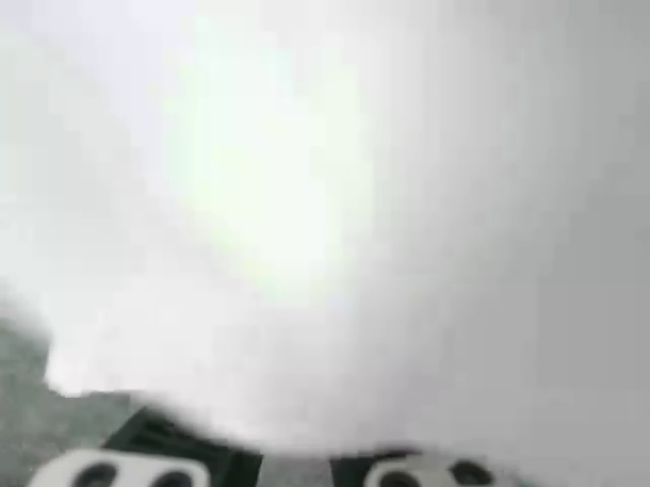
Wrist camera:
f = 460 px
(1) distance from camera to the surface at (86, 439)? [inches] Return JSON.
Solution: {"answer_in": 7}
(2) Between the surface at (190, 432) and the surface at (59, 473), what's the distance? [inches] Return JSON.
Solution: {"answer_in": 1}
(3) the depth at the surface at (190, 432)? [inches] Return JSON.
Solution: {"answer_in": 3}
(4) What's the distance to the surface at (59, 473) from the camera position? [inches] Return JSON.
Solution: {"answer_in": 3}
